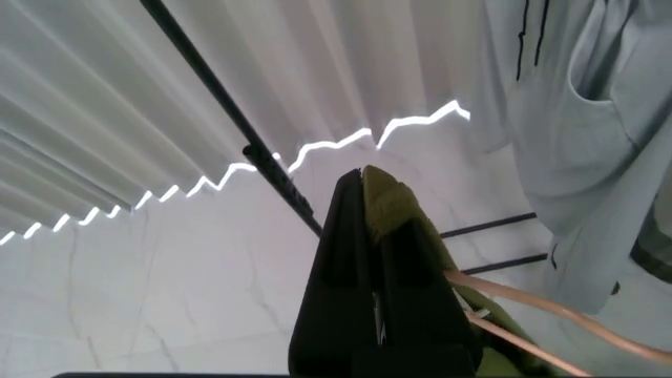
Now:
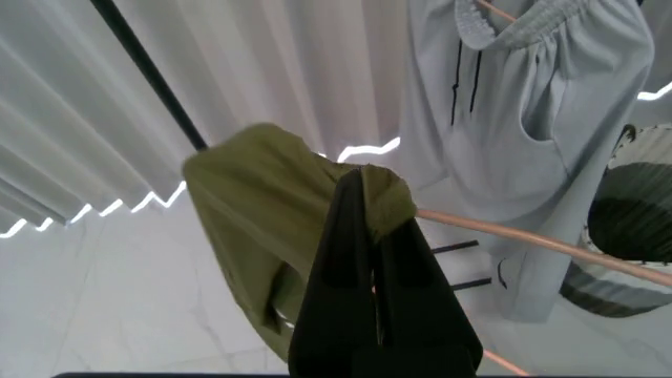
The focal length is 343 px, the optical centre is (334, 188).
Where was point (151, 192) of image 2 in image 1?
[203, 177]
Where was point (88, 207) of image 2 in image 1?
[149, 194]
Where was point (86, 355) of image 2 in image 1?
[159, 329]
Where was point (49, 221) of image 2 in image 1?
[117, 208]
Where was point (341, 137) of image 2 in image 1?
[386, 109]
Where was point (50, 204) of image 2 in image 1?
[117, 193]
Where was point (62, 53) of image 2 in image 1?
[112, 48]
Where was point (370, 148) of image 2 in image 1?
[417, 119]
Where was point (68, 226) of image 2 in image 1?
[133, 212]
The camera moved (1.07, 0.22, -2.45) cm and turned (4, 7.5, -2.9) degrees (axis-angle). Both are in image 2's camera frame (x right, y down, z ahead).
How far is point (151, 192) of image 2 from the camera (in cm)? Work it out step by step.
Match in image 1: (203, 177)
Lens distortion: small
Without the rotation = (203, 177) rotated by (-4, -7.5, 2.9) degrees = (149, 193)
Parallax in x = 149 − 151 = -2 px, too small to triangulate
Estimated depth ≈ 153.1 cm
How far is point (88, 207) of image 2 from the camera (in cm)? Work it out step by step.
Match in image 1: (149, 194)
Lens distortion: small
Without the rotation = (149, 194) rotated by (-4, -7.5, 2.9) degrees = (85, 208)
Parallax in x = 85 − 88 = -3 px, too small to triangulate
Estimated depth ≈ 153.5 cm
